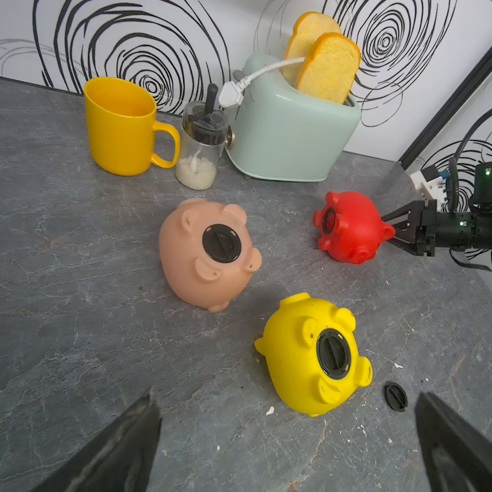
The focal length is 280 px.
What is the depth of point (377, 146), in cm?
84.0
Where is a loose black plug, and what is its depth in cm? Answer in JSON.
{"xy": [396, 396], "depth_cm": 39.0}
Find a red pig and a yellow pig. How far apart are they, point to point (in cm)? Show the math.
Red pig: pixel (351, 226), depth ≈ 44.0 cm
Yellow pig: pixel (315, 354), depth ≈ 26.8 cm
Gap in the image plane ≈ 15.0 cm
Depth gap = 44.0 − 26.8 = 17.2 cm
Distance = √(gap in the image plane² + depth gap²) = √(15.0² + 17.2²) = 22.8 cm
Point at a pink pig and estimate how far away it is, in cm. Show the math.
Pixel: (208, 253)
Opposite edges: (171, 288), (244, 212)
Apparent size = √((244 − 171)² + (288 − 212)²) = 105 px
Actual size ≈ 11.1 cm
Distance = focal length × actual size ÷ apparent size = 280 × 11.1 ÷ 105 = 29.6 cm
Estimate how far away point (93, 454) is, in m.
0.067
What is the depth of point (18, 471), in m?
0.214
